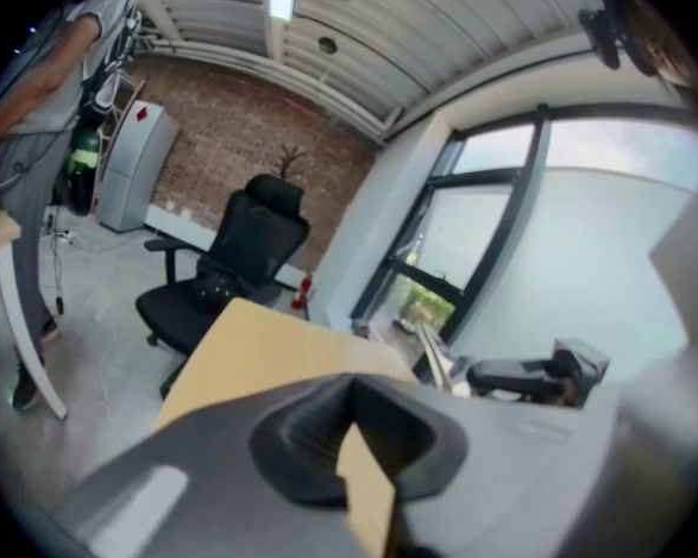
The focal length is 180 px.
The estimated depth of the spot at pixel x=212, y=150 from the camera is 1729 millimetres.
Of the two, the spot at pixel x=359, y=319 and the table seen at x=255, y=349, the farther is the spot at pixel x=359, y=319.
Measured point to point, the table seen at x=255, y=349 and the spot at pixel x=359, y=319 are 1478 millimetres apart.
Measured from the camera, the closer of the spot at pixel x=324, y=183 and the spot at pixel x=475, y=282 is the spot at pixel x=475, y=282.
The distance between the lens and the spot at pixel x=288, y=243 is 958 millimetres.
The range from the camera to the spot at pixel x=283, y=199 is 901 millimetres.
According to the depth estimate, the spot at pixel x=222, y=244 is 896 millimetres from the camera.
